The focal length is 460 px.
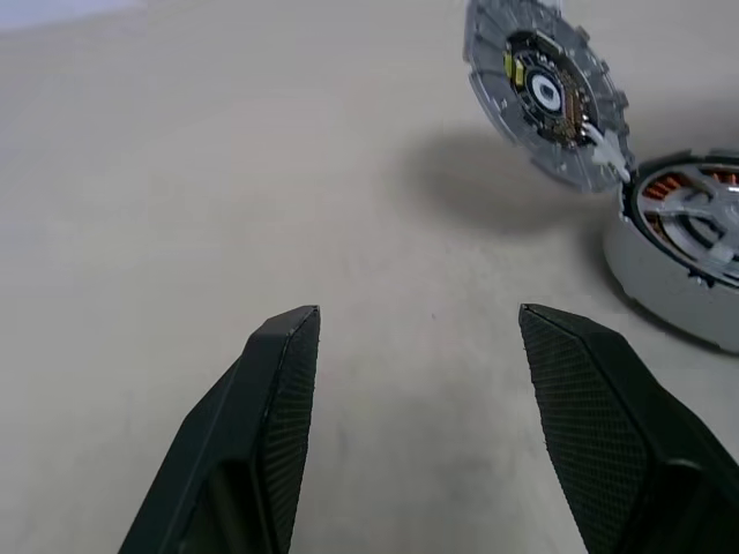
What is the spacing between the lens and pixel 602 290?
0.604ft

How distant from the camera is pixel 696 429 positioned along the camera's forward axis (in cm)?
6.1

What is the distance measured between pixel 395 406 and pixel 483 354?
3.8 cm

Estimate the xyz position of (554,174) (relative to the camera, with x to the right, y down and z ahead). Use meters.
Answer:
(0.069, -0.039, 0.171)

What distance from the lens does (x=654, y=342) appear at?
167mm

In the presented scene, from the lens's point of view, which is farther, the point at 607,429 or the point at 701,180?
the point at 701,180

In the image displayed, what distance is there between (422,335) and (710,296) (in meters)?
0.096

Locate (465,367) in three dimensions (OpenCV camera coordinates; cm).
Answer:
(3.4, 3.1, 16.1)

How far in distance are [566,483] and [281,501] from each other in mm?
50

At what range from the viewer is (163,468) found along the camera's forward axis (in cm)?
6.1

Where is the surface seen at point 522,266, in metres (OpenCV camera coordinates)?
(0.065, -0.006, 0.195)

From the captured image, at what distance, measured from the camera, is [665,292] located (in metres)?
0.161

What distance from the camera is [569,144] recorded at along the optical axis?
179 millimetres

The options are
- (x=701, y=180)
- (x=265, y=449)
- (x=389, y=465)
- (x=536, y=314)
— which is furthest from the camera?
(x=701, y=180)

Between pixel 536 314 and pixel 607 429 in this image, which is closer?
pixel 607 429

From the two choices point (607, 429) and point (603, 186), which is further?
point (603, 186)

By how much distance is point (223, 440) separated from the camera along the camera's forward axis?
0.062 meters

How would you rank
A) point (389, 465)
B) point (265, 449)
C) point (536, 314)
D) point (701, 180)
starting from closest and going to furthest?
point (265, 449) → point (536, 314) → point (389, 465) → point (701, 180)

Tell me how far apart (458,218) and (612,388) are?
0.157 m

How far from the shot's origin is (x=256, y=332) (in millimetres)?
80

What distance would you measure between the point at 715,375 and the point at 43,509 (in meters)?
0.218

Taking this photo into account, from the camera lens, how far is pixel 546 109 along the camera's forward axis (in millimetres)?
181
